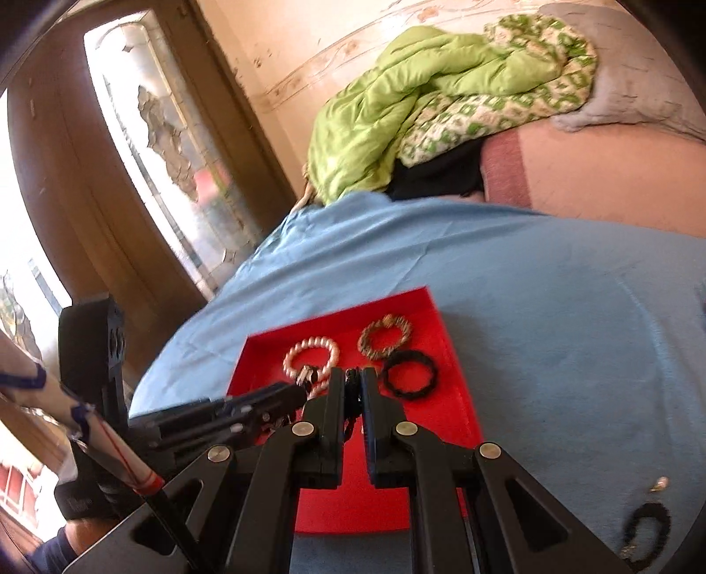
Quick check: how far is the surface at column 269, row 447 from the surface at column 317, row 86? Straight line: 112.4 centimeters.
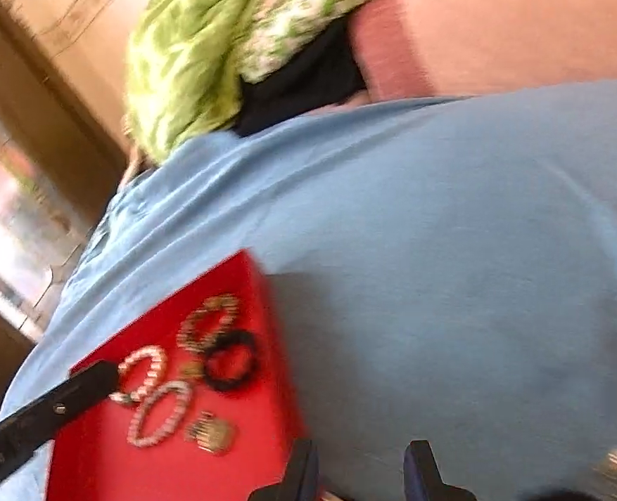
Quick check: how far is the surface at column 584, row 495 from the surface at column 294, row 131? Straight line: 54.0 centimeters.
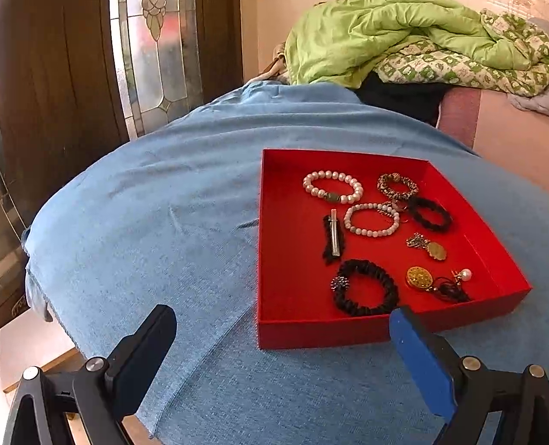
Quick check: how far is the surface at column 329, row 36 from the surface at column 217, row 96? Straight line: 59.3 centimeters.
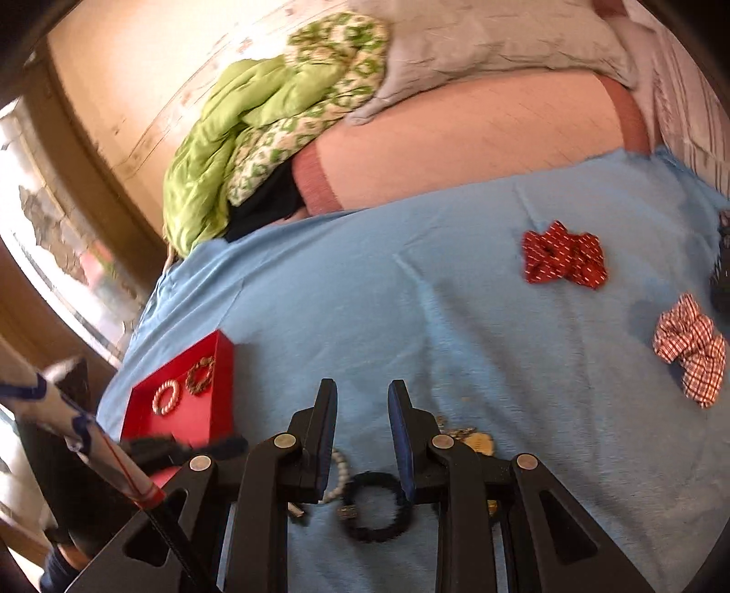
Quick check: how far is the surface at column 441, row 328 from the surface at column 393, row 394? Straight line: 15.6 centimeters.
